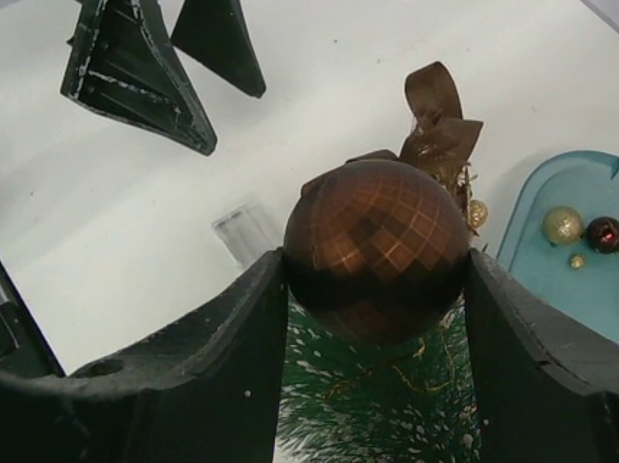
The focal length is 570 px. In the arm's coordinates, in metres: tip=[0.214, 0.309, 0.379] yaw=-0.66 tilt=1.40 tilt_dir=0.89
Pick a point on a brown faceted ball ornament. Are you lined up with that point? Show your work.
Brown faceted ball ornament: at (376, 246)
Where the gripper would land, going straight down: (377, 262)
Error right in the picture ≈ -0.002 m
Error up in the picture ≈ -0.004 m
Picture right, in the arm's axes = (cos(yaw), sin(yaw)) = (cos(-0.66), sin(-0.66)) = (0.790, -0.613)
Picture up, in the arm's axes = (-sin(yaw), cos(yaw)) = (0.613, 0.790)
Move = error right × picture right + error up × picture up = -0.002 × (0.790, -0.613) + (-0.004) × (0.613, 0.790) = (-0.004, -0.002) m
Goal = tip + move = (0.214, 0.309) + (-0.004, -0.002) = (0.210, 0.307) m
Distance to move = √((-0.004)² + (-0.002)²) = 0.004 m
Lined up (within 0.02 m)? 0.004 < 0.02, so yes
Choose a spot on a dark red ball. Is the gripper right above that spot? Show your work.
Dark red ball: at (606, 235)
Where the gripper would land, going straight down: (377, 262)
Error right in the picture ≈ 0.248 m
Error up in the picture ≈ 0.173 m
Picture right, in the arm's axes = (cos(yaw), sin(yaw)) = (cos(-0.66), sin(-0.66)) = (0.790, -0.613)
Picture up, in the arm's axes = (-sin(yaw), cos(yaw)) = (0.613, 0.790)
Move = error right × picture right + error up × picture up = 0.248 × (0.790, -0.613) + 0.173 × (0.613, 0.790) = (0.302, -0.015) m
Goal = tip + move = (0.214, 0.309) + (0.302, -0.015) = (0.516, 0.294) m
Distance to move = √(0.302² + (-0.015)²) = 0.302 m
Lined up (within 0.02 m)? 0.302 ≥ 0.02, so no
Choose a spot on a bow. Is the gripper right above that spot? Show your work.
Bow: at (436, 124)
Where the gripper would land, going straight down: (377, 262)
Error right in the picture ≈ 0.034 m
Error up in the picture ≈ 0.100 m
Picture right, in the arm's axes = (cos(yaw), sin(yaw)) = (cos(-0.66), sin(-0.66)) = (0.790, -0.613)
Picture up, in the arm's axes = (-sin(yaw), cos(yaw)) = (0.613, 0.790)
Move = error right × picture right + error up × picture up = 0.034 × (0.790, -0.613) + 0.100 × (0.613, 0.790) = (0.088, 0.058) m
Goal = tip + move = (0.214, 0.309) + (0.088, 0.058) = (0.302, 0.367) m
Distance to move = √(0.088² + 0.058²) = 0.105 m
Lined up (within 0.02 m)? 0.105 ≥ 0.02, so no
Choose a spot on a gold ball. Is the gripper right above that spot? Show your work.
Gold ball: at (563, 225)
Where the gripper would land, going straight down: (377, 262)
Error right in the picture ≈ 0.205 m
Error up in the picture ≈ 0.181 m
Picture right, in the arm's axes = (cos(yaw), sin(yaw)) = (cos(-0.66), sin(-0.66)) = (0.790, -0.613)
Picture up, in the arm's axes = (-sin(yaw), cos(yaw)) = (0.613, 0.790)
Move = error right × picture right + error up × picture up = 0.205 × (0.790, -0.613) + 0.181 × (0.613, 0.790) = (0.273, 0.017) m
Goal = tip + move = (0.214, 0.309) + (0.273, 0.017) = (0.487, 0.326) m
Distance to move = √(0.273² + 0.017²) = 0.274 m
Lined up (within 0.02 m)? 0.274 ≥ 0.02, so no
